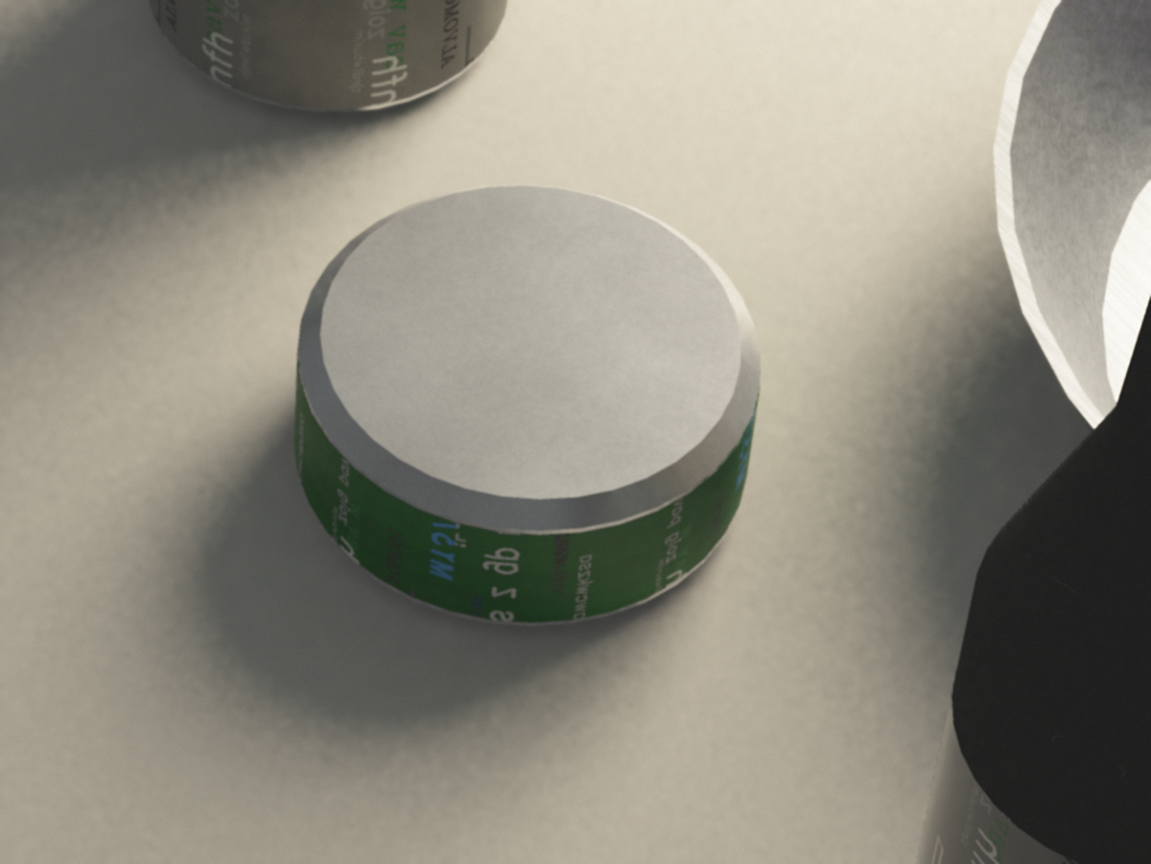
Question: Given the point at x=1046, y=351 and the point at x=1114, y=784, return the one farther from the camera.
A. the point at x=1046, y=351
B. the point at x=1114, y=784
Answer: A. the point at x=1046, y=351

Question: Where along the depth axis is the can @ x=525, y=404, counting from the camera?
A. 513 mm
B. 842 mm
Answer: B. 842 mm

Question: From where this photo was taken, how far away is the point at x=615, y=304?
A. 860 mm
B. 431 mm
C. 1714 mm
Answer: A. 860 mm

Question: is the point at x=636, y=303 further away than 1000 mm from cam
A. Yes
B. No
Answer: B. No

